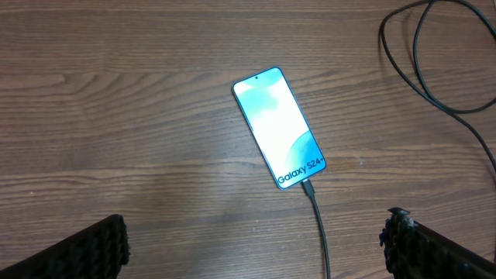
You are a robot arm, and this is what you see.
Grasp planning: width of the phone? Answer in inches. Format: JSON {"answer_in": 2.9}
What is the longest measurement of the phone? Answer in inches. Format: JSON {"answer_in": 6.1}
